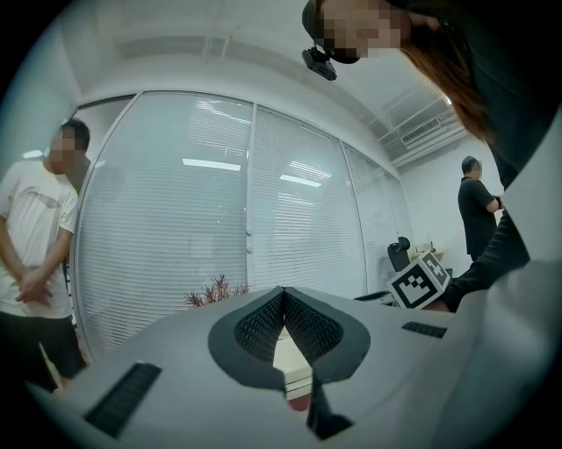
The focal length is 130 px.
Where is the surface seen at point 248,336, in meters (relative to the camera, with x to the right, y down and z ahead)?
(-0.019, 0.064, 0.061)

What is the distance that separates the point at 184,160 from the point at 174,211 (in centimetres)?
31.1

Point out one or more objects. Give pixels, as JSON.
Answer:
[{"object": "box", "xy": [294, 367]}]

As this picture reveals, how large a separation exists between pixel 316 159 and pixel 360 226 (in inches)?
30.36

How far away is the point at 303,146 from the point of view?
1077 mm

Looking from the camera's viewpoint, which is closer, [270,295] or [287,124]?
[270,295]

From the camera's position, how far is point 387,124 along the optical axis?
196.0 cm

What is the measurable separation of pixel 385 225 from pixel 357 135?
1.530 metres

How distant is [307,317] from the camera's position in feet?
0.244

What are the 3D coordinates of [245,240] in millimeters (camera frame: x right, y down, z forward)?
(-202, 93, 709)

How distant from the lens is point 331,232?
99.7cm

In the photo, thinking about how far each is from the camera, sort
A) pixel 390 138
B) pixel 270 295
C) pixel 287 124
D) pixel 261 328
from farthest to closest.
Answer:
pixel 390 138, pixel 287 124, pixel 270 295, pixel 261 328

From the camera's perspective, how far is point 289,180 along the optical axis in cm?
92.0

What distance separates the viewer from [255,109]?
3.034 feet

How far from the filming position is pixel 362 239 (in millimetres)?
1165

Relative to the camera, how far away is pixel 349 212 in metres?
1.155

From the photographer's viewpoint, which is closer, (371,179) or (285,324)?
(285,324)

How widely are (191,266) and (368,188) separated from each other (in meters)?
1.874
